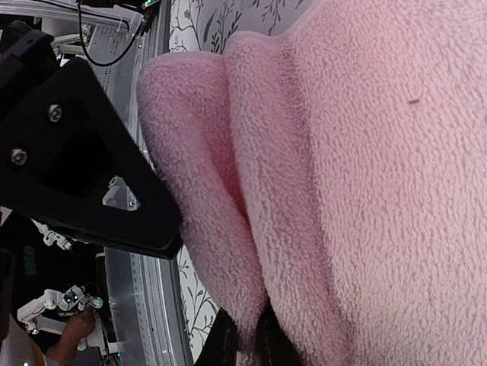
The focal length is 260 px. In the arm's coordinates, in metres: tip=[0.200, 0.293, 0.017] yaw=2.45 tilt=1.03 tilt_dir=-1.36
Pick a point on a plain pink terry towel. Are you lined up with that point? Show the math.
Plain pink terry towel: at (318, 152)
Where the gripper would land if it went straight down: (253, 312)
Offset right in the image ≈ 0.034 m
Offset up in the image ≈ 0.057 m
Image right, in the arm's axes = (cos(yaw), sin(yaw)) = (cos(2.45), sin(2.45)) = (-0.770, 0.638)
Image up, in the arm's axes = (-sin(yaw), cos(yaw)) = (-0.638, -0.770)
Move = offset right * image right + offset up * image up = 0.034 * (-0.770, 0.638) + 0.057 * (-0.638, -0.770) = (-0.063, -0.022) m
New position = tip + move = (0.200, 0.293) + (-0.063, -0.022) = (0.137, 0.271) m
Distance to move = sqrt((-0.063)^2 + (-0.022)^2) = 0.067 m
Lined up (within 0.02 m)? 0.067 >= 0.02, so no
